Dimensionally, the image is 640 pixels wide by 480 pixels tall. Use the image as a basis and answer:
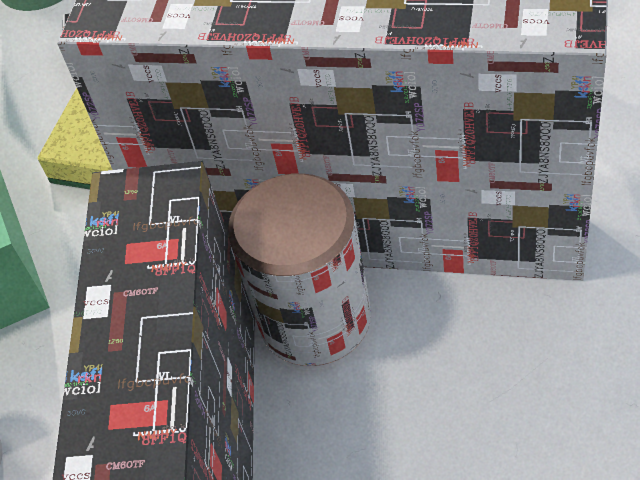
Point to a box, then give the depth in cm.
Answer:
(368,114), 62.0 cm

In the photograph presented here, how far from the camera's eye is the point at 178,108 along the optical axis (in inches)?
25.33

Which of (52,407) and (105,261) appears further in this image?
(52,407)

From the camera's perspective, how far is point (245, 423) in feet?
2.158

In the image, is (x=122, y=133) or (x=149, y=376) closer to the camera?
(x=149, y=376)

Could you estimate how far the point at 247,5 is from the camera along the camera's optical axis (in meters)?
0.612

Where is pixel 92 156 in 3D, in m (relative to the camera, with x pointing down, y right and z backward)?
(-0.060, -0.164, -0.799)

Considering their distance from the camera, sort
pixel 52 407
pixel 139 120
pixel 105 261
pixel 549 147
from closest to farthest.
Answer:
pixel 105 261, pixel 549 147, pixel 139 120, pixel 52 407

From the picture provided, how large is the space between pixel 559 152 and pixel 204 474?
26.4cm

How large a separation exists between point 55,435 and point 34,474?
0.091ft

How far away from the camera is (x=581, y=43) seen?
0.561m

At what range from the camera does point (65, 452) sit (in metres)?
0.509

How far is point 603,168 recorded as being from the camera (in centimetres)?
76.9

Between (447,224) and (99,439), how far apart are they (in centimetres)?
27.5

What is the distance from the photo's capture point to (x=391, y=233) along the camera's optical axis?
0.708 metres

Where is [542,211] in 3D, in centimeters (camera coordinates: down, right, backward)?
(-1.7, 13.4, -66.5)

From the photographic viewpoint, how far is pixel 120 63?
2.035 ft

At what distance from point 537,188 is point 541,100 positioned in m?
0.075
